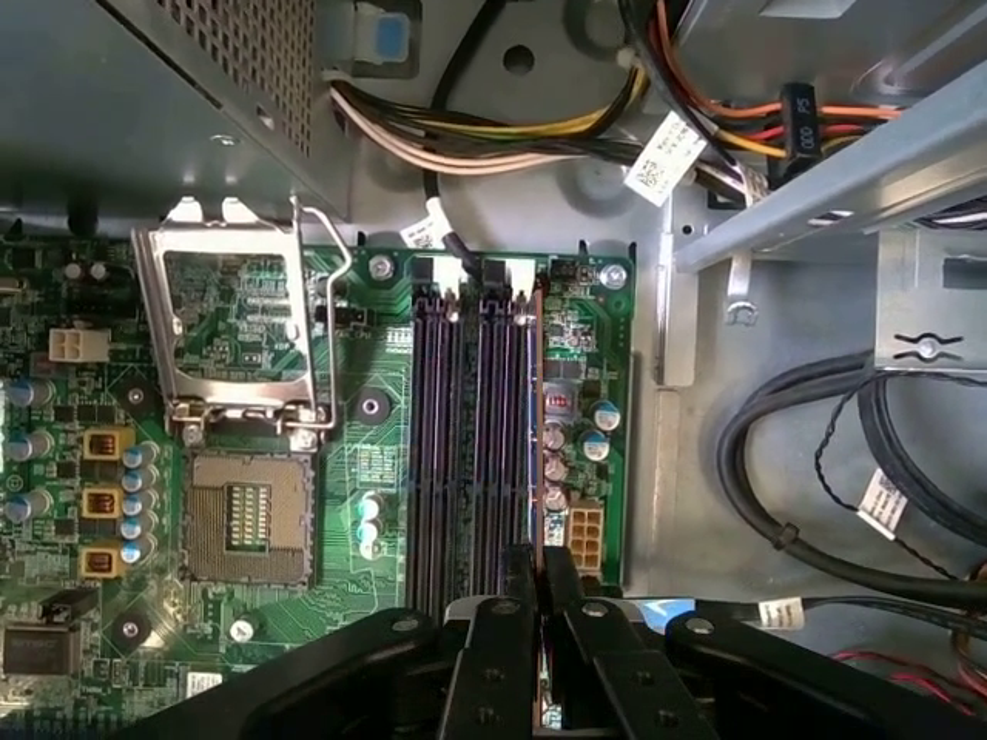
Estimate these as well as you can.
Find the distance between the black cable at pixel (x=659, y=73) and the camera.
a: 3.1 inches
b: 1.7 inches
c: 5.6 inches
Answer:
c: 5.6 inches
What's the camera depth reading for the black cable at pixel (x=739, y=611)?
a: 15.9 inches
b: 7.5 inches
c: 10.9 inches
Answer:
b: 7.5 inches
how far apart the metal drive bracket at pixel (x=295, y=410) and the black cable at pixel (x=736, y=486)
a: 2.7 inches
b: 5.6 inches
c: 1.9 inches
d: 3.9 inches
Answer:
b: 5.6 inches
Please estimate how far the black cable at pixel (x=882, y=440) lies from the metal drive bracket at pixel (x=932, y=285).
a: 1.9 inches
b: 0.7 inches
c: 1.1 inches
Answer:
a: 1.9 inches
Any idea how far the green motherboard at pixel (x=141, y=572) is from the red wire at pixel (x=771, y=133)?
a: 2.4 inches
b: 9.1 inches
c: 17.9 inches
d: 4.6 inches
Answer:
b: 9.1 inches
